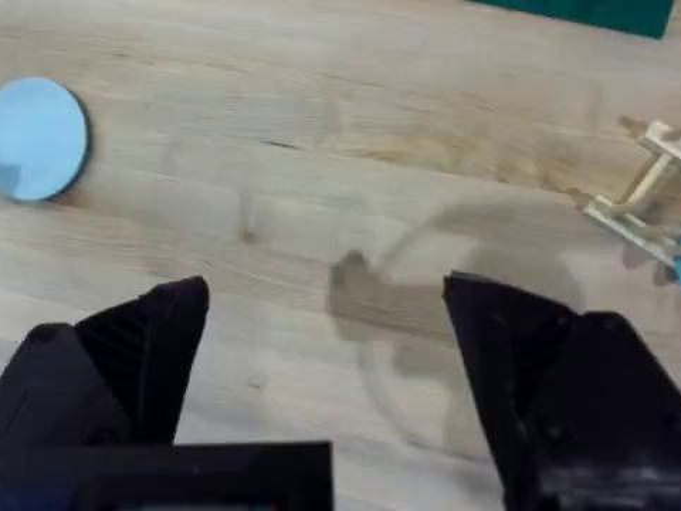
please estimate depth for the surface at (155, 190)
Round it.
46 cm.
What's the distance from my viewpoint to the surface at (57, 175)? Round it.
47 cm.
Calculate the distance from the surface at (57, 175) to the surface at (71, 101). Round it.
7 cm.
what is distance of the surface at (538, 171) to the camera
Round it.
42 cm.
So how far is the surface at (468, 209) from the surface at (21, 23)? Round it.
45 cm.
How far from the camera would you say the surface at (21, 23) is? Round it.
48 cm.
